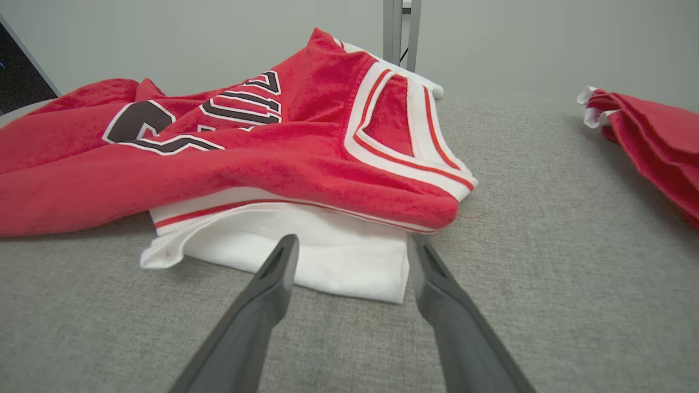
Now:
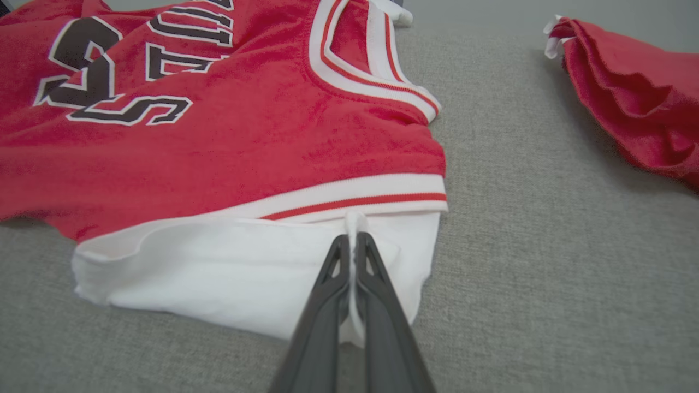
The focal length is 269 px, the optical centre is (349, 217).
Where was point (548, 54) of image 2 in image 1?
[588, 123]
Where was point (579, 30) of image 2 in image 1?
[623, 104]
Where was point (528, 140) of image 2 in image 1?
[598, 215]
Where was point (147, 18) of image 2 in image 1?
[200, 102]
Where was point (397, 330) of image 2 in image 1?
on the gripper
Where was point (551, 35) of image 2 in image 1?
[589, 105]
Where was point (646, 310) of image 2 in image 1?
out of view
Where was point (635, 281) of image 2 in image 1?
out of view
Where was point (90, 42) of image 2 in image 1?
[144, 124]
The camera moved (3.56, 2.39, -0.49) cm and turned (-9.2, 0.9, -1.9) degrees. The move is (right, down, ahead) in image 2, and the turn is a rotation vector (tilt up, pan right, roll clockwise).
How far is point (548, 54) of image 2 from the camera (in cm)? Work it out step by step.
Match in image 1: (588, 123)
Lens distortion: too large to triangulate
Estimated depth ≈ 19.2 cm
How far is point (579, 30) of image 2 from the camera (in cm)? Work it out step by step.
Match in image 1: (623, 104)
Lens distortion: too large to triangulate
Estimated depth ≈ 16.4 cm
